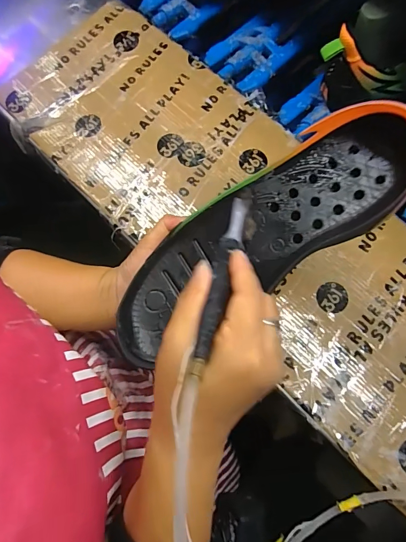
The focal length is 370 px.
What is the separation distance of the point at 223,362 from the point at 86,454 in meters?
0.121

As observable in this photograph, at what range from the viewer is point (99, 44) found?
1.623 feet

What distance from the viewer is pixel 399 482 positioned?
0.363 m

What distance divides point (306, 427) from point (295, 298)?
0.792m

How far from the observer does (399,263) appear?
0.420 meters

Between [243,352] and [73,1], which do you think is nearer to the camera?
[243,352]

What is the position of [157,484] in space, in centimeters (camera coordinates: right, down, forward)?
(-2.7, 12.7, 22.2)

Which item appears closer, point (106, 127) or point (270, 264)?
point (270, 264)

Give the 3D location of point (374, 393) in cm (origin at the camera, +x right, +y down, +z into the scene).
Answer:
(17.2, 12.3, 38.5)

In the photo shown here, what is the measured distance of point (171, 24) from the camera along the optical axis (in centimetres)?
56.9

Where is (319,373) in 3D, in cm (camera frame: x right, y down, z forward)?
(11.9, 10.5, 39.0)

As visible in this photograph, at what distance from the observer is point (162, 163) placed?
0.453 meters

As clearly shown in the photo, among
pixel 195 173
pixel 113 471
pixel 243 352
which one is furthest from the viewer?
pixel 195 173

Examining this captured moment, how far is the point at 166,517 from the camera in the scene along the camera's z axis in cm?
22.1

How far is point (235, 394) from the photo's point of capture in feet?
0.686

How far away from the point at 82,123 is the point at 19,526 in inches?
16.84

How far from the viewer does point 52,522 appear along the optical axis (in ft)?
0.664

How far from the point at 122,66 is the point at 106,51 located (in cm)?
3.5

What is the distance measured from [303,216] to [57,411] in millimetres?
226

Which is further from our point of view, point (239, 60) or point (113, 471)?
point (239, 60)

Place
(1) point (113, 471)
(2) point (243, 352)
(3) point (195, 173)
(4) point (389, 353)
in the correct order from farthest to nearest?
(3) point (195, 173)
(4) point (389, 353)
(1) point (113, 471)
(2) point (243, 352)

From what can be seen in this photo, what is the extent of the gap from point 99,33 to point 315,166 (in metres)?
0.392

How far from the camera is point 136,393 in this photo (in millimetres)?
377
